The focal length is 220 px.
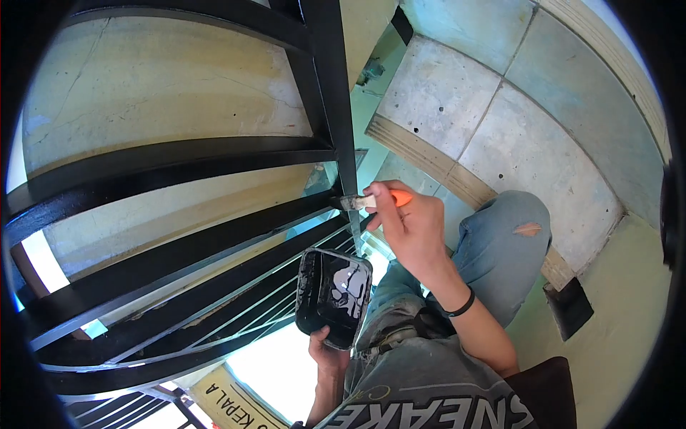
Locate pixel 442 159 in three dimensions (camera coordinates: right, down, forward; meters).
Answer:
(0.191, -0.108, 0.382)

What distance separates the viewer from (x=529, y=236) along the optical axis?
203 mm

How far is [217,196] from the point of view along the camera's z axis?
217 millimetres

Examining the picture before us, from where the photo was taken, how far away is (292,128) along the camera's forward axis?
0.25 m

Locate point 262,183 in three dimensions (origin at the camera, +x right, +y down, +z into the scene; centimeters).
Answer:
(-10.6, -4.2, 27.7)

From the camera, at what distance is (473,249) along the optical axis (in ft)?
0.95

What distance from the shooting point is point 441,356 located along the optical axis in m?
0.27

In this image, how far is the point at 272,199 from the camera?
32.1 cm

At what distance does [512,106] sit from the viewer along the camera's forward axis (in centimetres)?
27.2

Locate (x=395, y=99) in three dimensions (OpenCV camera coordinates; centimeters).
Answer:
(10.6, -23.2, 38.8)

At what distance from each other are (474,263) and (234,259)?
0.38 meters

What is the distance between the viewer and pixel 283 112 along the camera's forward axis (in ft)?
0.72

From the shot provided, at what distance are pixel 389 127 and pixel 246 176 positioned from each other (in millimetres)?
306

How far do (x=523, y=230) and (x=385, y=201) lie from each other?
0.610 ft

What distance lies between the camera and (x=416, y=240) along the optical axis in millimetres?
234
